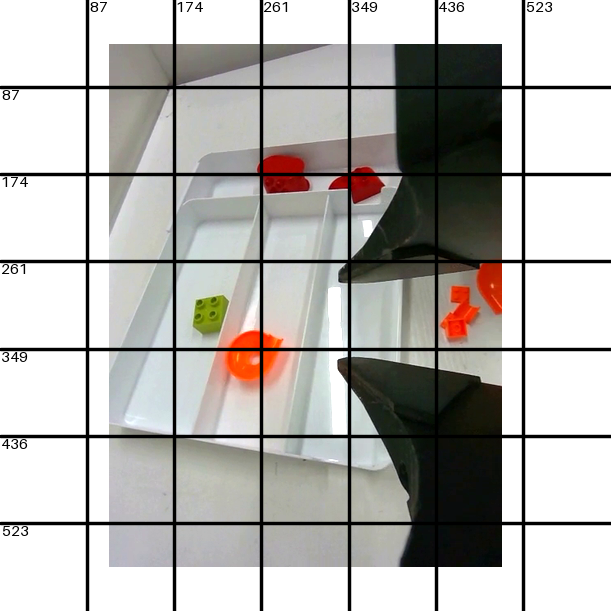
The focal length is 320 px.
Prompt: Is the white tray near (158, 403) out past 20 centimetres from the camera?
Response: yes

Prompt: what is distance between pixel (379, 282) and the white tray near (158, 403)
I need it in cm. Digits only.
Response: 24.6

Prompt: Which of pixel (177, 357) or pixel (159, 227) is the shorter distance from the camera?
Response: pixel (177, 357)

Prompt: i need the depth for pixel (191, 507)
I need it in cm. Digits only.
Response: 25.9

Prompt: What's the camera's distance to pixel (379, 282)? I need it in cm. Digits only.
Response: 31.7

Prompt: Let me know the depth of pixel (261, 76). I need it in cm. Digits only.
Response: 58.3

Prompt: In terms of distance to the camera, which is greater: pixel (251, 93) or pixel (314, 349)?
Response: pixel (251, 93)

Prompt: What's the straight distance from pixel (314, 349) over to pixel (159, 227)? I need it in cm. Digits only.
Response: 29.7

